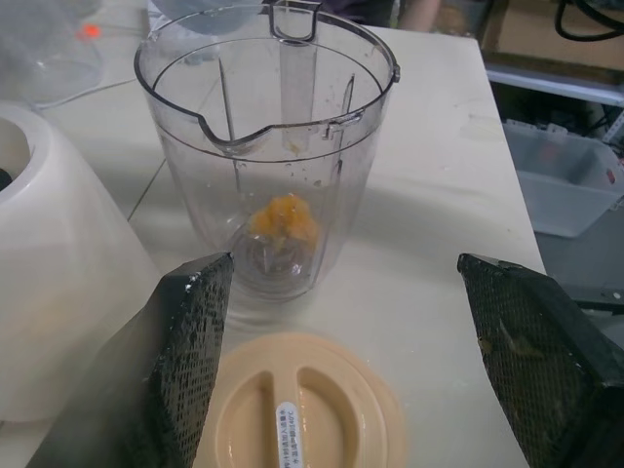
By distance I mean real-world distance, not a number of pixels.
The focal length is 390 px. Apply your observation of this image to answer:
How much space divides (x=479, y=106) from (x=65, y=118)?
0.520m

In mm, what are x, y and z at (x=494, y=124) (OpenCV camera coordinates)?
(233, -142, 489)

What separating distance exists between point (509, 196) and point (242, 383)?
1.079ft

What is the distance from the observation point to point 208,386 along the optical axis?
0.255 feet

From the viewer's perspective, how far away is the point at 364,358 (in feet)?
0.912

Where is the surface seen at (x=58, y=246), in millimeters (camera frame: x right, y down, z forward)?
(-120, 6, 179)

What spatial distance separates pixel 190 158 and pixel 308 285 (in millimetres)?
147

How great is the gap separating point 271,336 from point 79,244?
122 mm

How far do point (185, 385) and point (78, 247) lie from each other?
0.509 feet

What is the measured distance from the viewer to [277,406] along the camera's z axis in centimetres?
21.5

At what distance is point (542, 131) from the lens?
3.605 ft

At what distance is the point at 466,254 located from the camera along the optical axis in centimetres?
10.1

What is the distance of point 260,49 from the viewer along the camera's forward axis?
0.233 m

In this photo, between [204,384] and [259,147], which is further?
[259,147]

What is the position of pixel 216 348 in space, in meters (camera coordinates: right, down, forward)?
(-0.021, 0.025, 0.085)

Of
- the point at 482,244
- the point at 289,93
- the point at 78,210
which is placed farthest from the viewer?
the point at 482,244

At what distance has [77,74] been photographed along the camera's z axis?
1.586 ft

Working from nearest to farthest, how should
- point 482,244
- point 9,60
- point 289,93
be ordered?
point 289,93, point 482,244, point 9,60

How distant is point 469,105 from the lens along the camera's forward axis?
516mm

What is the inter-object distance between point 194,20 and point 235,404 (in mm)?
216

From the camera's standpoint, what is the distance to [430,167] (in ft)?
1.383

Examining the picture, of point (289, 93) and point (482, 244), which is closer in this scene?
point (289, 93)

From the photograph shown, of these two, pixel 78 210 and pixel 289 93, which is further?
pixel 289 93
